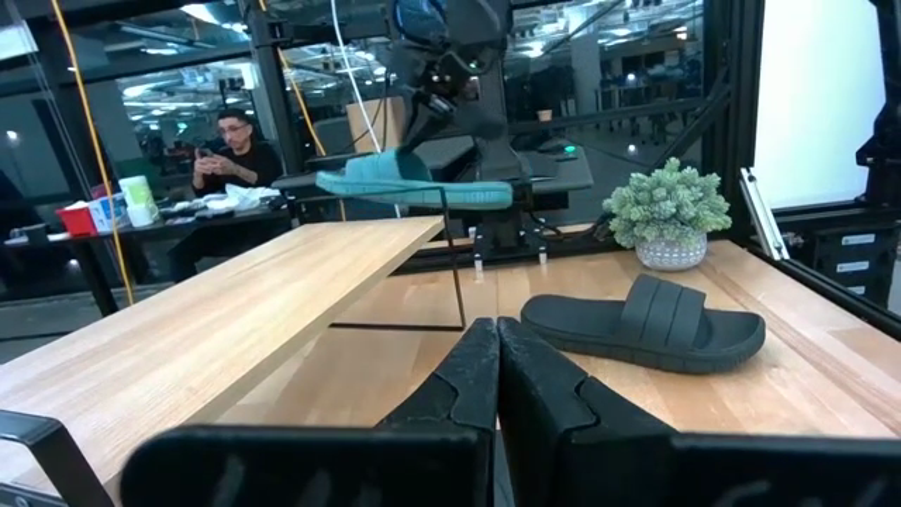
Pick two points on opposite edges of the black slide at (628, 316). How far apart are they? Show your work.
True size ~ 22.8 cm
Opposite edges: (532, 298), (762, 343)
Size in the image = sqrt((762 - 532)**2 + (343 - 298)**2) = 234 px
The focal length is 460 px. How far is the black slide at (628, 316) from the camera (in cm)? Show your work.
Depth = focal length * true size / size in the image = 460 * 22.8 / 234 = 44.8 cm
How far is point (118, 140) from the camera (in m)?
3.40
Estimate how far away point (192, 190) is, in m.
2.48
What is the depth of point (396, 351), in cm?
54.2
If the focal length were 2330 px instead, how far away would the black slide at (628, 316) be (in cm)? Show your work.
Depth = focal length * true size / size in the image = 2330 * 22.8 / 234 = 227.0 cm
